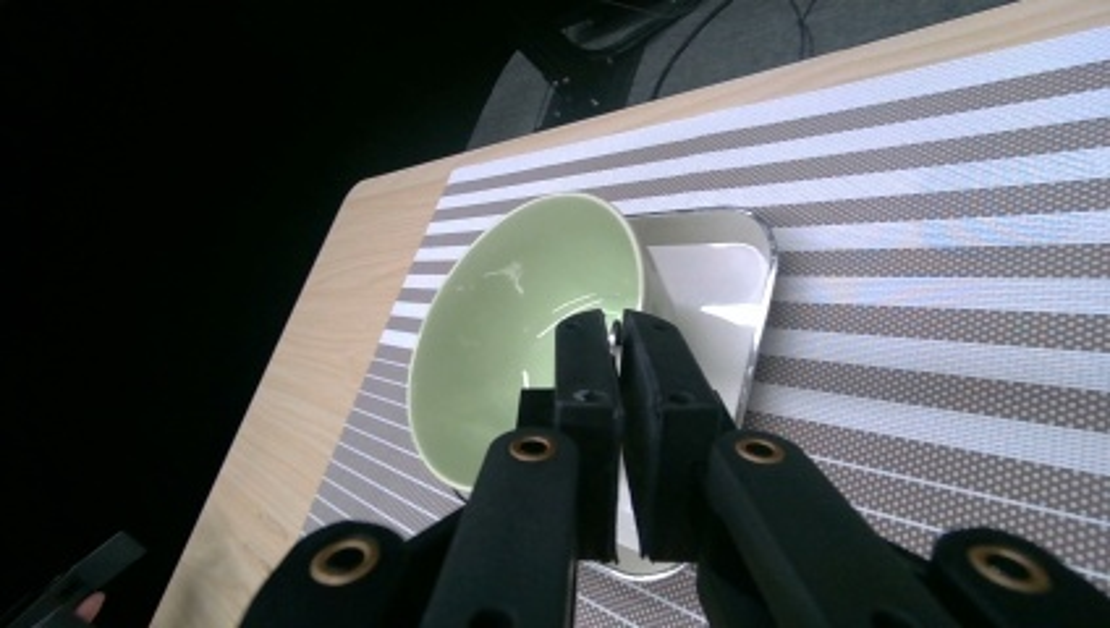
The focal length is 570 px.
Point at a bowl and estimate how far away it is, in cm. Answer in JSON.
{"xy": [553, 265], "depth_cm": 26.3}
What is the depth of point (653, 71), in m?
1.501
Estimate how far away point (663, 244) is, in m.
0.274
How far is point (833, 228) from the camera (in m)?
0.223
